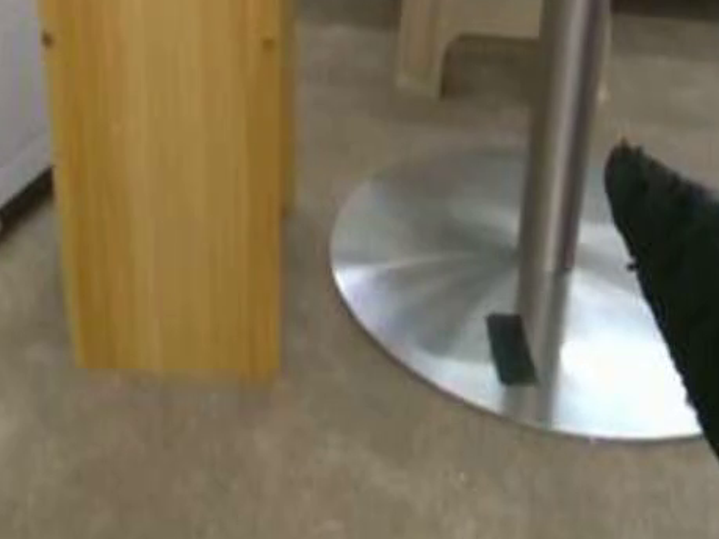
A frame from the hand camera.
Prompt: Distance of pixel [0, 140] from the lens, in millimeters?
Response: 958 millimeters

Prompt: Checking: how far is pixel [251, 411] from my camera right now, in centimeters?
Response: 80.5 centimeters

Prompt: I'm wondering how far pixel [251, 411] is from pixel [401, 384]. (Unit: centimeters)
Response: 16.5 centimeters

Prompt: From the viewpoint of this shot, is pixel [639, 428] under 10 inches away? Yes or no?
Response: no

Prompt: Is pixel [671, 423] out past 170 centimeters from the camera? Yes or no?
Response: no

